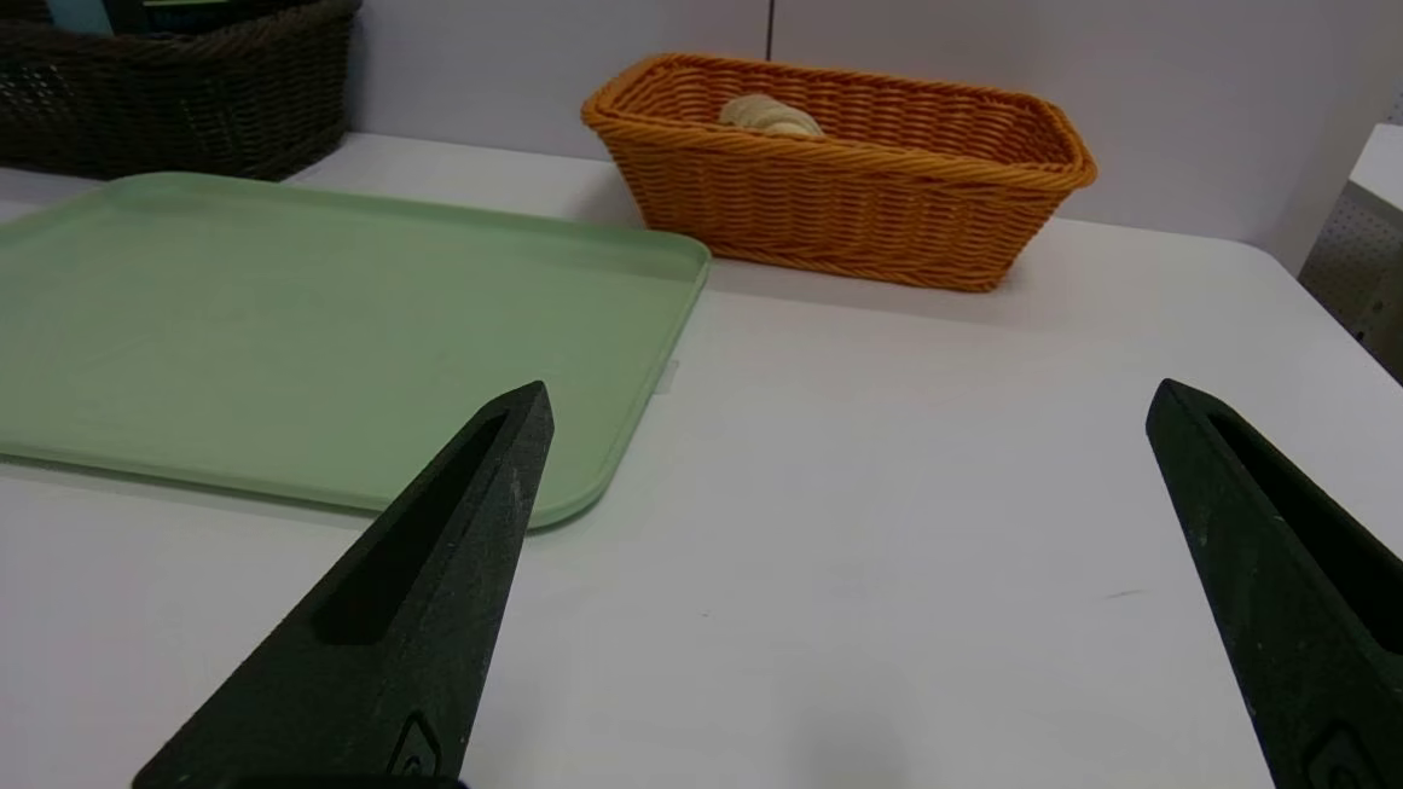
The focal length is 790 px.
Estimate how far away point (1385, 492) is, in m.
0.356
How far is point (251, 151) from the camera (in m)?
0.514
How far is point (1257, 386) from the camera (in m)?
0.426
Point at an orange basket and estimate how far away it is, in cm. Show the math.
Position in the image: (847, 192)
Opposite edges: (595, 133), (1062, 203)
Span in pixels = sqrt((1062 - 595)**2 + (203 - 133)**2) = 472 px
Physical span ~ 26.1 cm
Distance from the camera = focal length * physical span / span in pixels = 790 * 26.1 / 472 = 43.7 cm
